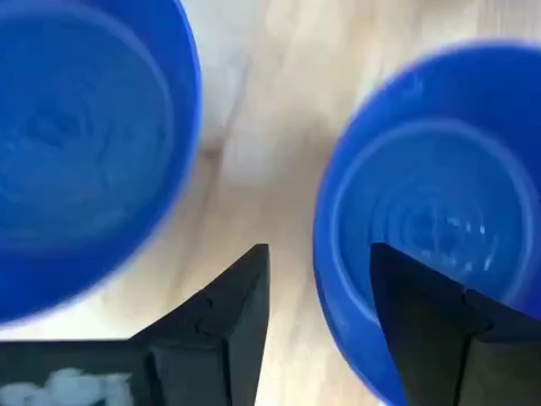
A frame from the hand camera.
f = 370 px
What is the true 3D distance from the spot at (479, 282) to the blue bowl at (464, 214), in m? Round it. My estimate is 0.03 m.
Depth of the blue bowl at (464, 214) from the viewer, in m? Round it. 0.15 m, roughly.
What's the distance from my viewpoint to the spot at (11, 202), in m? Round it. Close to 0.14 m.
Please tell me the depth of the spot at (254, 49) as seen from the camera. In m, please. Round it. About 0.15 m from the camera.
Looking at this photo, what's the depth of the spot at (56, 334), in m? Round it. 0.14 m, roughly.
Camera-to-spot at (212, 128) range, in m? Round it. Roughly 0.14 m from the viewpoint.
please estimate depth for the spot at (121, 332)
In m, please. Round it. Estimated at 0.14 m.
